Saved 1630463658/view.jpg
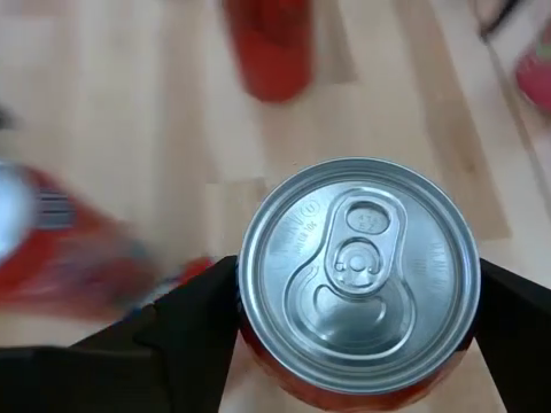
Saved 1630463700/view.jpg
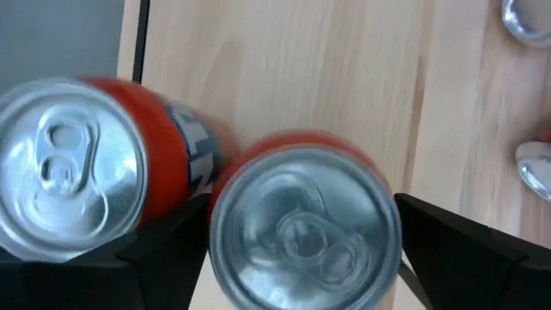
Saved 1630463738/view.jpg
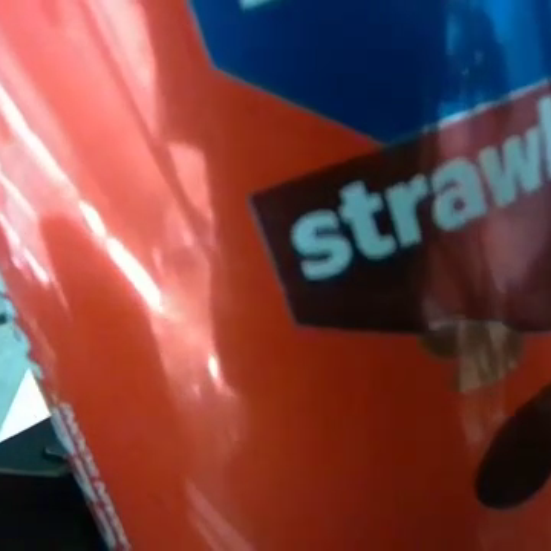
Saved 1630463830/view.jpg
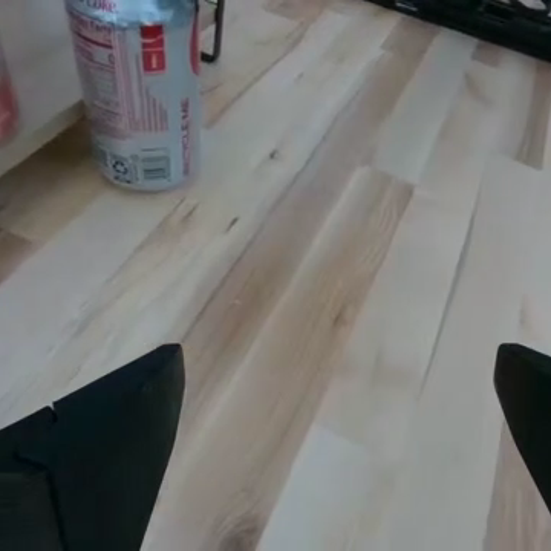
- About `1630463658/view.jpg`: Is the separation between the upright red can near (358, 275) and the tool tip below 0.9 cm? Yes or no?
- No.
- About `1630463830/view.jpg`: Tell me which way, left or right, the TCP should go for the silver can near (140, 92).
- Left.
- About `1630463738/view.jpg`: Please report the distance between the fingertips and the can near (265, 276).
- 6.6 cm.
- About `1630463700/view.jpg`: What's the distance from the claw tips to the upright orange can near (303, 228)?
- 2.9 cm.
